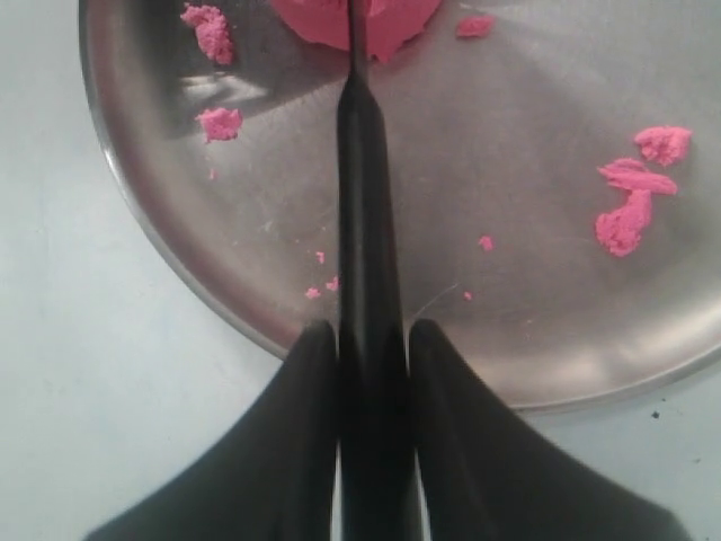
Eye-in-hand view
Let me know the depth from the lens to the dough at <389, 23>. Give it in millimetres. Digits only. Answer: 178
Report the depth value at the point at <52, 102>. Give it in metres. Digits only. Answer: 0.204
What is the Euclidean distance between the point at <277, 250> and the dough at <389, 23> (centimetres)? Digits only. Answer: 8.2
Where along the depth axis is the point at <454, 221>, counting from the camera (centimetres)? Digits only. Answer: 18.5
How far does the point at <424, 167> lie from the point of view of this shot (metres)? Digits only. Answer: 0.188
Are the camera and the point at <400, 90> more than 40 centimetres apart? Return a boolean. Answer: False
